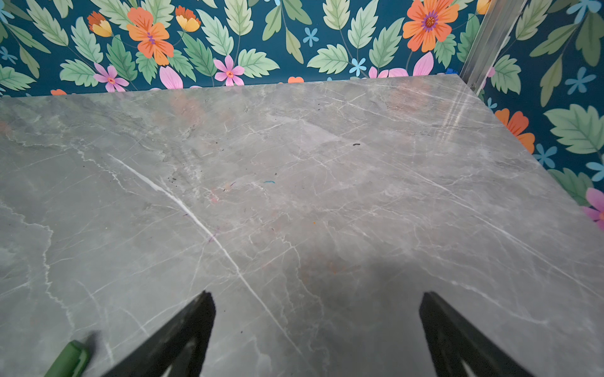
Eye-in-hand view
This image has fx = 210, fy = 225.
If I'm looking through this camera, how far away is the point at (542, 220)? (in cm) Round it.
20 cm
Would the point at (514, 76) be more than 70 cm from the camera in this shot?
no
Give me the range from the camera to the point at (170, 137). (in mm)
311 mm
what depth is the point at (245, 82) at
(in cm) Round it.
44 cm
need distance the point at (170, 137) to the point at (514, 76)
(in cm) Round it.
54 cm
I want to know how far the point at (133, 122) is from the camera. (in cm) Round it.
34 cm
